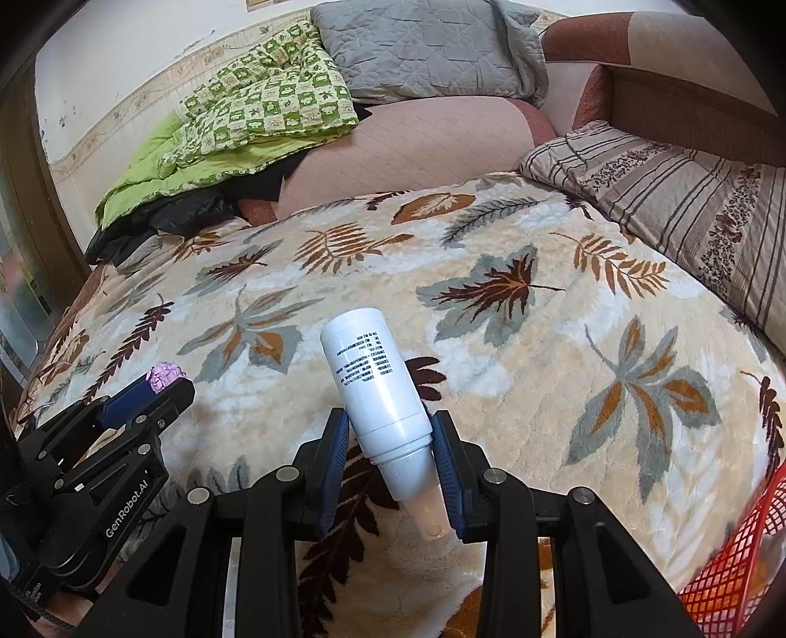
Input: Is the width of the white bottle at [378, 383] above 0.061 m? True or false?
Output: false
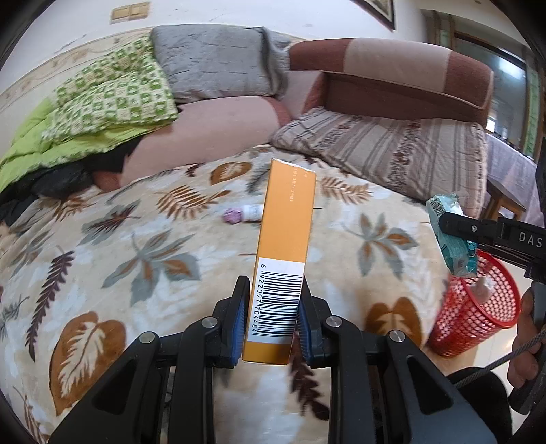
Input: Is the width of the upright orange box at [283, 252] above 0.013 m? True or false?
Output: true
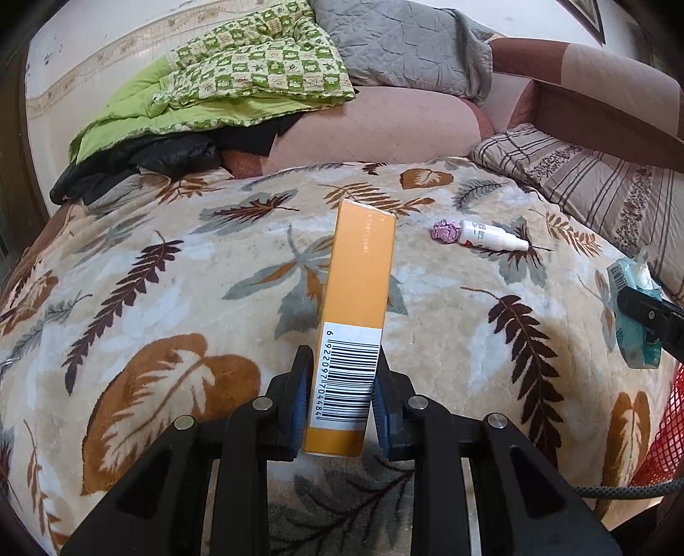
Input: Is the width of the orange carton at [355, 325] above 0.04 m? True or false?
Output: false
